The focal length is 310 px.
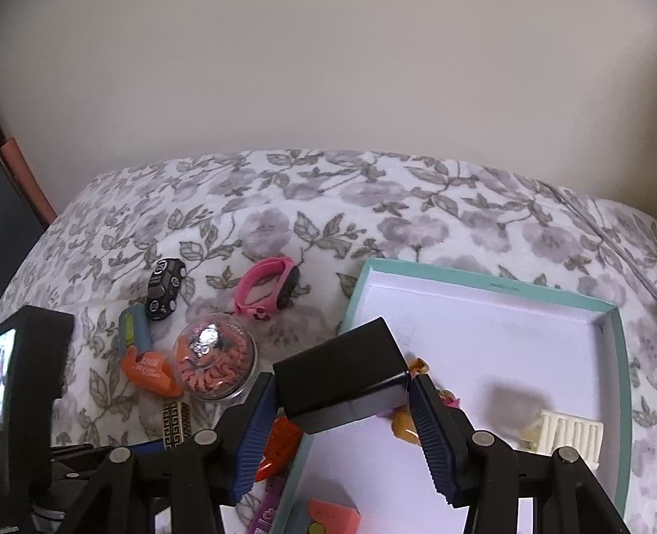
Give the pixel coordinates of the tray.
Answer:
(625,371)

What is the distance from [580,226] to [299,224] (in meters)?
0.338

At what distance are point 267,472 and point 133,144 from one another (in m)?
0.739

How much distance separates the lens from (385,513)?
5.63 inches

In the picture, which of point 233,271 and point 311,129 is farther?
point 311,129

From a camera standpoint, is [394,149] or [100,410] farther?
[394,149]

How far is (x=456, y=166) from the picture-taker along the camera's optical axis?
1.205 feet

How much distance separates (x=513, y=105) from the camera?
307mm

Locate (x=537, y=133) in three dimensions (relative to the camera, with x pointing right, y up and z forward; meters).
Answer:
(0.279, 0.192, 0.315)

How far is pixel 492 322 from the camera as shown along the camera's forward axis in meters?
0.219

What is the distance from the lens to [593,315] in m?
0.191

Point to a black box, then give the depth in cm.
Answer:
(343, 376), 10.9 cm

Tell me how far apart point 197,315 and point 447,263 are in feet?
0.797

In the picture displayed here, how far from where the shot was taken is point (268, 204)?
357 mm

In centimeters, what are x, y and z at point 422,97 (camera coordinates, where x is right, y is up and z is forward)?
(12.2, 23.1, 35.2)

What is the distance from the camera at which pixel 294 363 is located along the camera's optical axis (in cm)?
11.8

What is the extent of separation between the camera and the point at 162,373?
0.708 ft

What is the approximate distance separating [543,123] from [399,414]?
1.321 ft

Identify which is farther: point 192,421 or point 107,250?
point 107,250
